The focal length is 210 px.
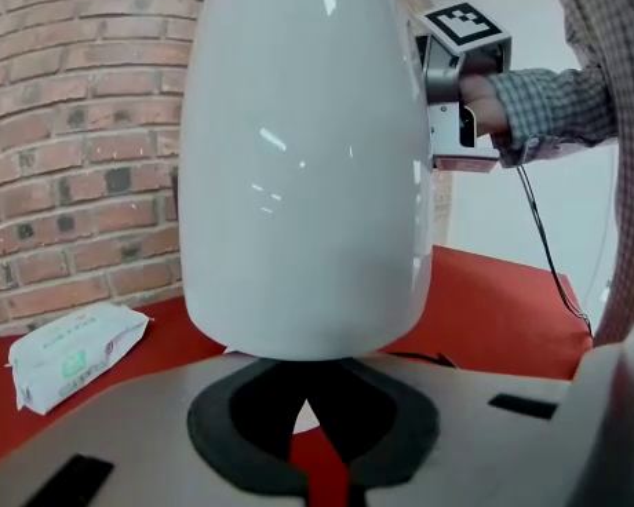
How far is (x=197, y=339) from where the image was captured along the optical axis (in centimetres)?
25.1

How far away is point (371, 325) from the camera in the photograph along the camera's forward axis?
0.268 feet

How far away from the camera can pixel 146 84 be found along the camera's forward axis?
0.737 ft

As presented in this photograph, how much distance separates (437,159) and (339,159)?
5.78 inches

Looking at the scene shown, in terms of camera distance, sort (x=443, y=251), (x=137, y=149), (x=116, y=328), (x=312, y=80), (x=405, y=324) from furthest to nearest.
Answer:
(x=443, y=251), (x=137, y=149), (x=116, y=328), (x=405, y=324), (x=312, y=80)

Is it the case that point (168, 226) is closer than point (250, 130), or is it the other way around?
point (250, 130)

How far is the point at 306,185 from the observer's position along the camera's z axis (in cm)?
6.3

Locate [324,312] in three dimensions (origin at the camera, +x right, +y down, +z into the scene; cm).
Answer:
(0.3, 2.1, 7.5)

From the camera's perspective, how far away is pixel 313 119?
0.058 metres

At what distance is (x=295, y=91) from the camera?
0.182 feet

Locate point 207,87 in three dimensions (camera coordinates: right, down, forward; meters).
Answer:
(-0.041, -0.063, 0.059)

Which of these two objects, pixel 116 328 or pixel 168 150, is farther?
pixel 168 150

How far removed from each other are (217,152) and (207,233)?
0.099 ft

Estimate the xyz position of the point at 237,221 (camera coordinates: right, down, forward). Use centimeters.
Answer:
(-2.7, -1.1, 6.7)

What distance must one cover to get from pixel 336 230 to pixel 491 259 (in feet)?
2.162

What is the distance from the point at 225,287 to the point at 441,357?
260mm

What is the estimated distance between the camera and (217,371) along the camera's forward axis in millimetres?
72

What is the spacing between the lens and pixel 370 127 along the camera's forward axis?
0.063 m

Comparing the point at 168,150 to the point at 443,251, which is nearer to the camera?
the point at 168,150

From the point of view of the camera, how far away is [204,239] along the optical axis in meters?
0.073

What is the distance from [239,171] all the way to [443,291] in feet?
1.376

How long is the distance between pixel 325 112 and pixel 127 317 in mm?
335

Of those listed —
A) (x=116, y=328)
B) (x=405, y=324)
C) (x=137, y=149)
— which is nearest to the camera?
(x=405, y=324)
